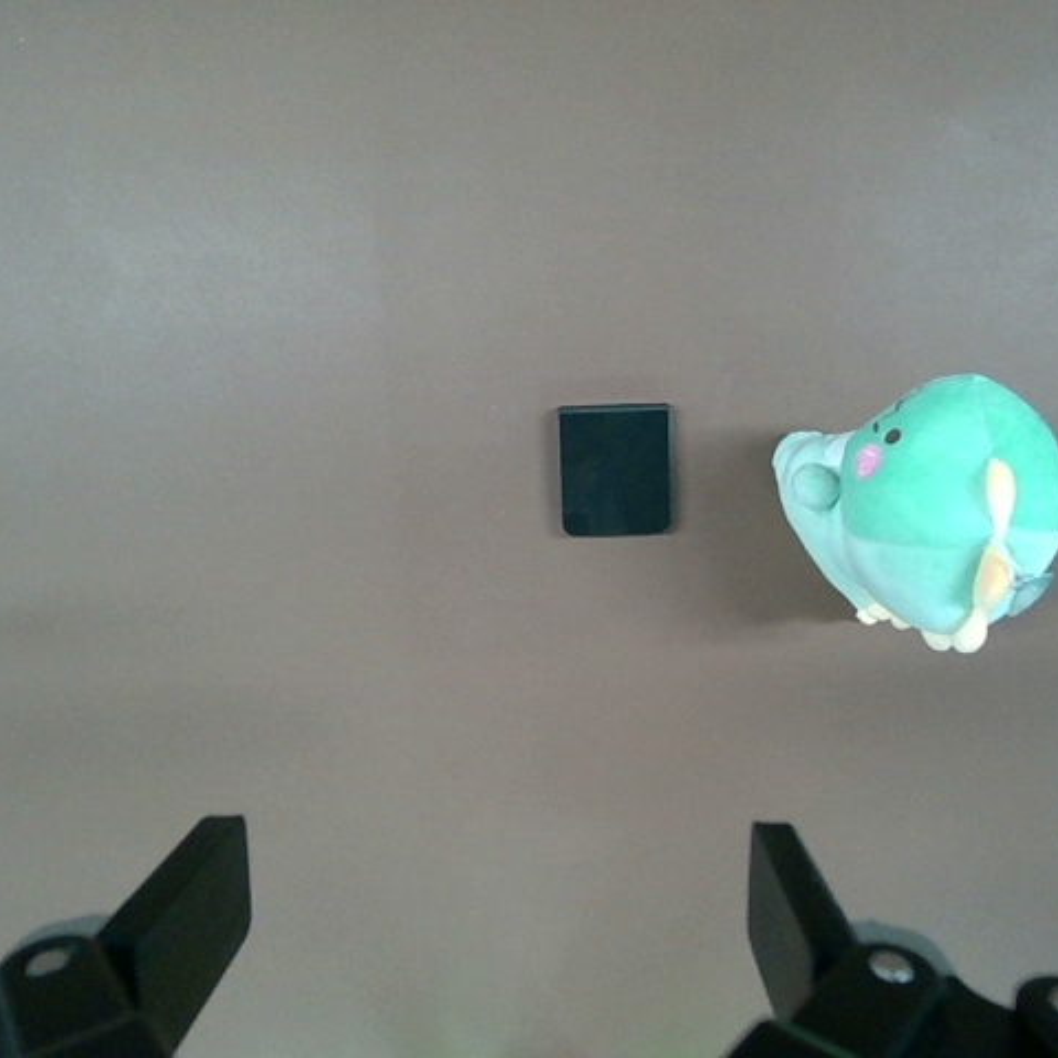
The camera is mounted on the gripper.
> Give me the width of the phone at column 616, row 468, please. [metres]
My estimate is 0.074 metres.
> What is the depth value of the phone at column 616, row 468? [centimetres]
Approximately 55.5 centimetres.
